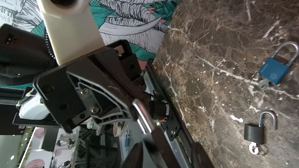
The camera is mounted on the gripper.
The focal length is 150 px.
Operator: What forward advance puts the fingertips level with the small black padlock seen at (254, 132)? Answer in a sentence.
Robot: Moving straight along its axis, the tool tip reaches the level of the small black padlock seen at (254, 132) after 12.7 cm.
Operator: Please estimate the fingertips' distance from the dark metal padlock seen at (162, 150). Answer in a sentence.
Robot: The dark metal padlock seen at (162, 150) lies roughly 0.7 cm from the fingertips.
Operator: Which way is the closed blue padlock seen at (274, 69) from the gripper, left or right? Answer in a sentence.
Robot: The side of the gripper that the closed blue padlock seen at (274, 69) is on is the right.
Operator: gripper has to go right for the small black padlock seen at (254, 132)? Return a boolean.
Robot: True
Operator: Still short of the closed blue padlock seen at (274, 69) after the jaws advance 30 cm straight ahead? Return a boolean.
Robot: False
